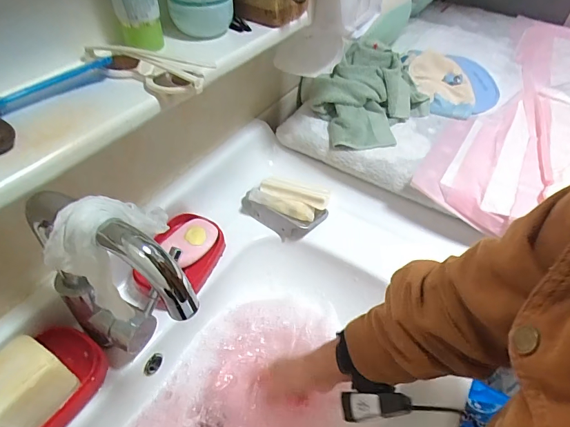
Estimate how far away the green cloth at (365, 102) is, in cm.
67.6
